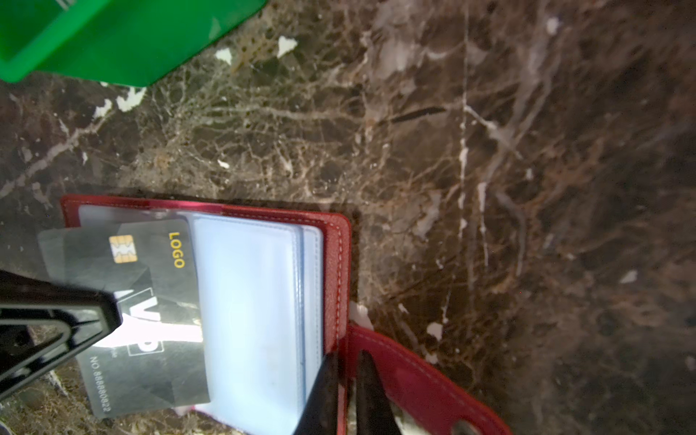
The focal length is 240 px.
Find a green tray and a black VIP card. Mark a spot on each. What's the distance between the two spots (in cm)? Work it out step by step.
Green tray: pixel (114, 41), depth ~ 8.1 cm
Black VIP card: pixel (143, 369), depth ~ 11.2 cm
Gap across the image ~ 12.0 cm
Depth gap = 11.2 - 8.1 = 3.1 cm
Distance = sqrt(gap across the image**2 + depth gap**2) = sqrt(12.0**2 + 3.1**2) = 12.4 cm
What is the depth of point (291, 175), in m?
0.097
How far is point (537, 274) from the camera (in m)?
0.076
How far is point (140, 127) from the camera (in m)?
0.117
